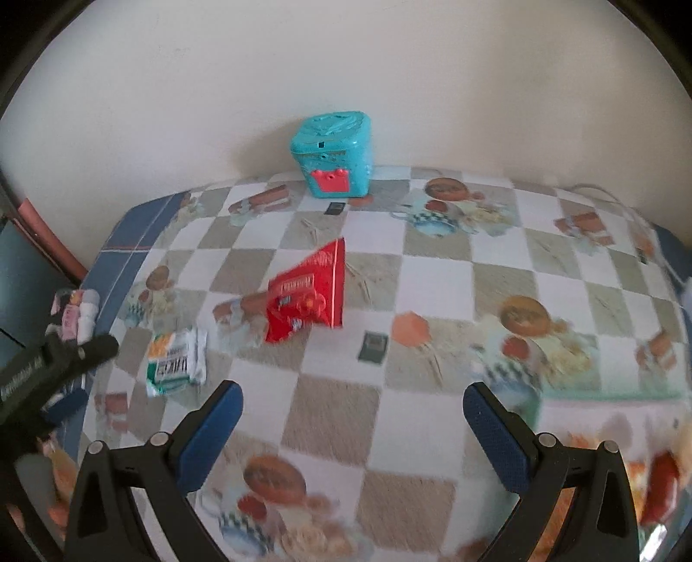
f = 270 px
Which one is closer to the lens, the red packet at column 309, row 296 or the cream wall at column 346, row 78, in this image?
The red packet.
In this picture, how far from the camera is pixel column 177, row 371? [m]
It's about 0.194 metres away.
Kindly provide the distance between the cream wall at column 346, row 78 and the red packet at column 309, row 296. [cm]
approx 26.2 centimetres
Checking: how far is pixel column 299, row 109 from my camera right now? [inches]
Somewhere near 10.6 inches.
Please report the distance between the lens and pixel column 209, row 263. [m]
Its depth is about 0.290 metres.
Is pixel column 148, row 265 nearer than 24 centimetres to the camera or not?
No.
